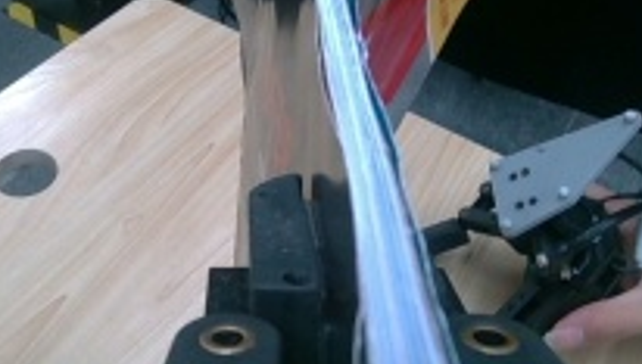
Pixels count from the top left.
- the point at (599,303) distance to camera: 0.405 m.
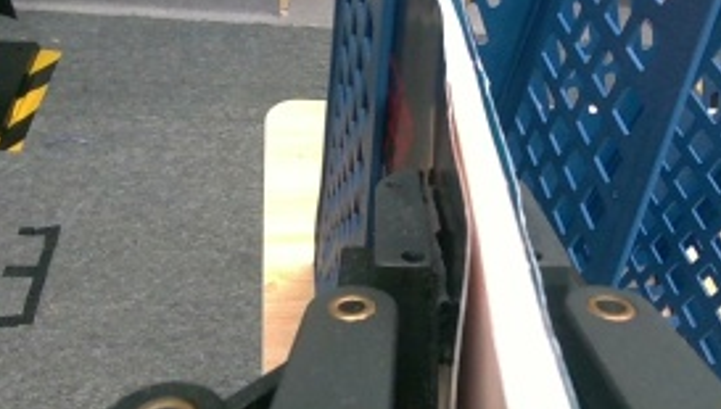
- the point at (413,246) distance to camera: 0.084 m.
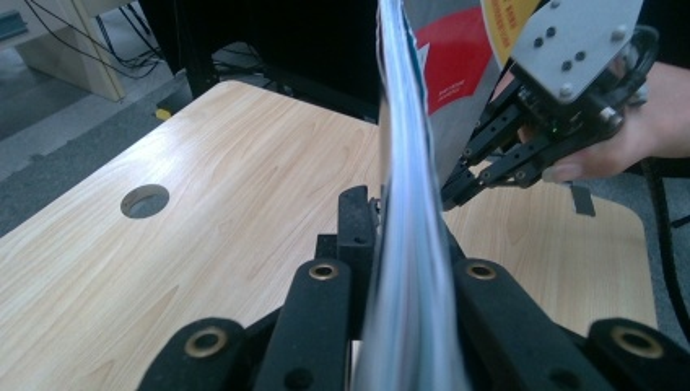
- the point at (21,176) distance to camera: 1.185 m.
